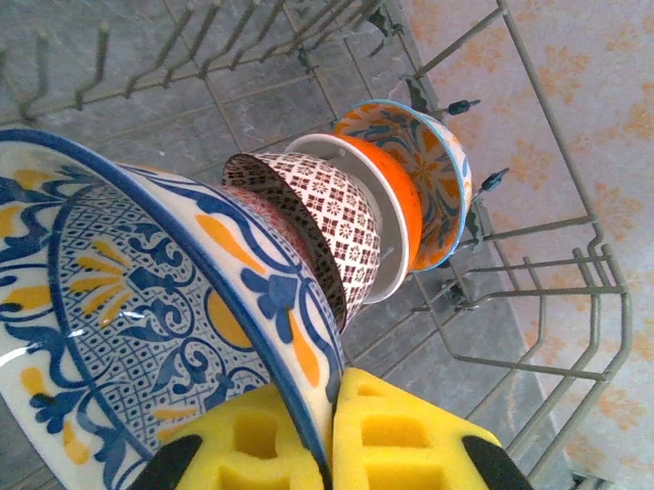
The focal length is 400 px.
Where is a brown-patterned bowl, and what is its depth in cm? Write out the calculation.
Pixel: (319, 198)
Edge pixels: (265, 153), (371, 284)
Span in pixels = sqrt((371 - 265)^2 + (284 - 153)^2) = 169 px
Real span ≈ 8.8 cm
Distance from the camera = focal length * real span / span in pixels = 400 * 8.8 / 169 = 20.8 cm
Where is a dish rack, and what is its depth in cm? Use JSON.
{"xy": [241, 48], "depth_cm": 32.9}
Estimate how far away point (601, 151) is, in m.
0.377
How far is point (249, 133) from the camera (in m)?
0.329
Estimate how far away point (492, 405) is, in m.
0.403
